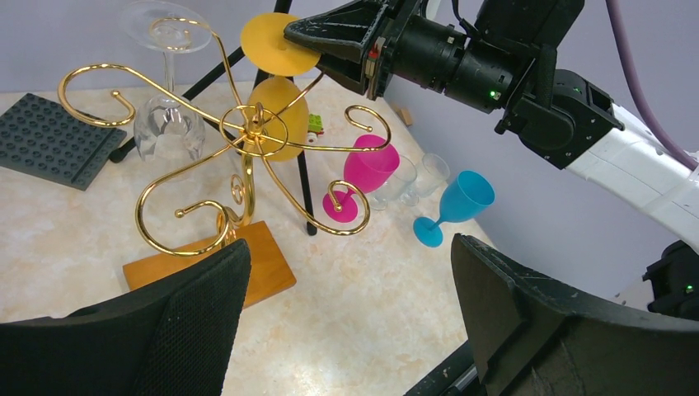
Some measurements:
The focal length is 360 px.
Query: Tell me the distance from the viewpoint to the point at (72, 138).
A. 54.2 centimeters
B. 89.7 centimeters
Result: A.
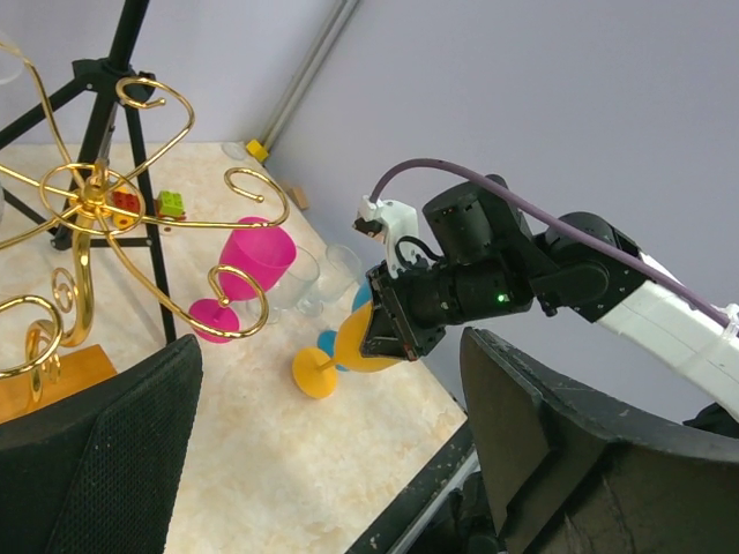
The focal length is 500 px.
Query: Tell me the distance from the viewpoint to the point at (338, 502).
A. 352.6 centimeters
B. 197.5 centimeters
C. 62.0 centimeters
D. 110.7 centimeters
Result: C.
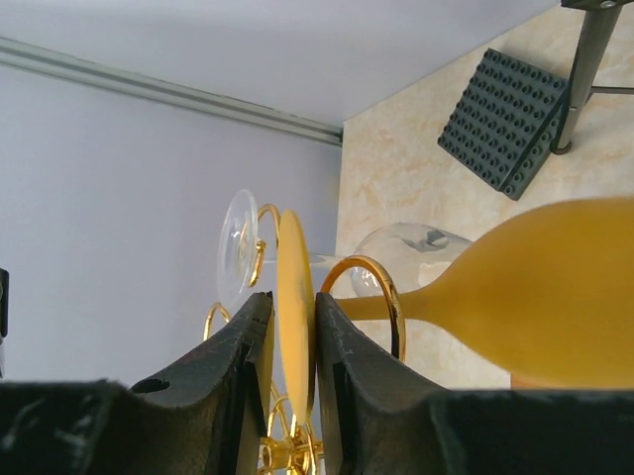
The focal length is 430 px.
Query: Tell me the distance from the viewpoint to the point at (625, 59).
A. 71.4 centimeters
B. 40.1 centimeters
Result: B.
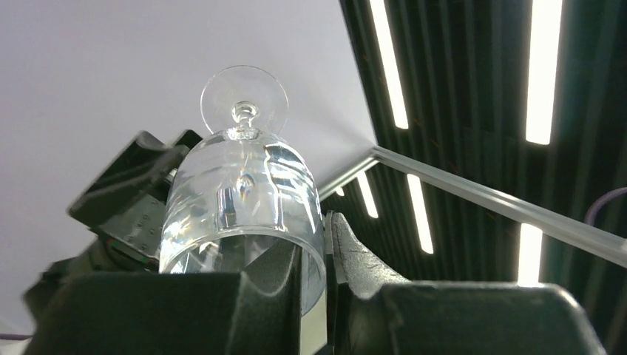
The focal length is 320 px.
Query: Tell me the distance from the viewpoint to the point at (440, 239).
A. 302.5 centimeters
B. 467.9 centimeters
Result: A.
